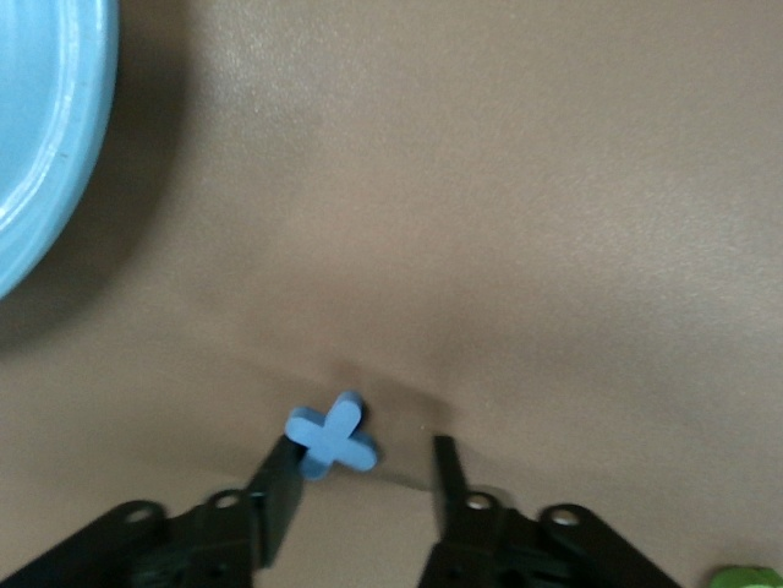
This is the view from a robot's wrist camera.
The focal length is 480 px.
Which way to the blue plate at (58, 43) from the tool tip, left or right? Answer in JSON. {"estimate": "left"}
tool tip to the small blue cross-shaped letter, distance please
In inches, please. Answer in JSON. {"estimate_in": 1.2}
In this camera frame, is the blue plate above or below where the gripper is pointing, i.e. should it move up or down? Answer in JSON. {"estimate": "up"}
